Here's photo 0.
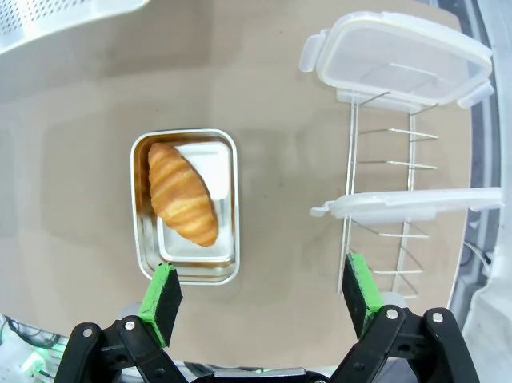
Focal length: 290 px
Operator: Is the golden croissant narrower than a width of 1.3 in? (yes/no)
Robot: No.
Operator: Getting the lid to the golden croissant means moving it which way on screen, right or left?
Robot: Left.
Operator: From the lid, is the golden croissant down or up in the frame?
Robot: Down.
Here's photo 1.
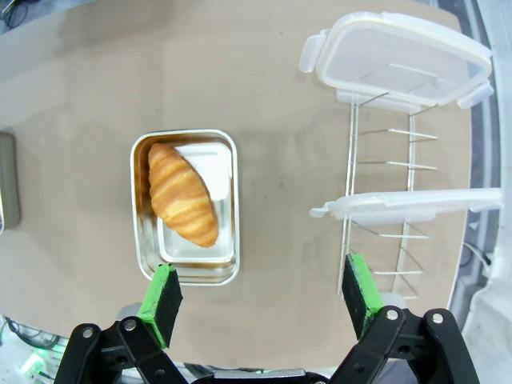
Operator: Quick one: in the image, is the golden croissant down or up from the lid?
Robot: Down.
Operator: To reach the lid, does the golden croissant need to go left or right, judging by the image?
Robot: Right.
